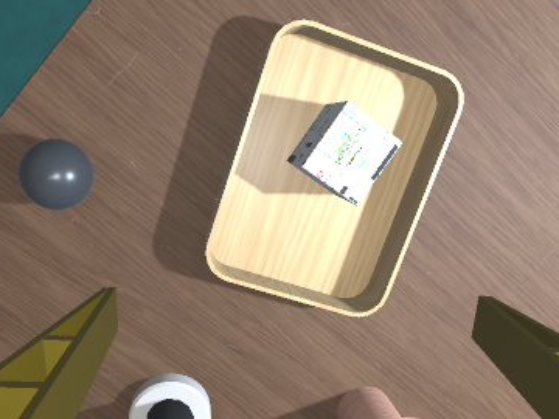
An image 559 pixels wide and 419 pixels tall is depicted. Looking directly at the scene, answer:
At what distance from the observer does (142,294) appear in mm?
486

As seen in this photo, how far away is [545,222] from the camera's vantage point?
1.825ft

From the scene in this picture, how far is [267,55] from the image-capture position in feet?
1.390

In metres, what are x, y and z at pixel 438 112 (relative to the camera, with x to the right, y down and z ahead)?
(0.160, -0.099, 0.499)

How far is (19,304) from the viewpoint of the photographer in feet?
1.523

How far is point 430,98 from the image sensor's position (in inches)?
19.78

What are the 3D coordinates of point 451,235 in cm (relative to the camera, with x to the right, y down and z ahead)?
(18.7, 2.9, 53.8)

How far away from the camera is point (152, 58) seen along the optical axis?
0.447 meters

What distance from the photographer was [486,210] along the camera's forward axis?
54.0cm

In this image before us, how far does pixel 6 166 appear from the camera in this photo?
0.439 metres

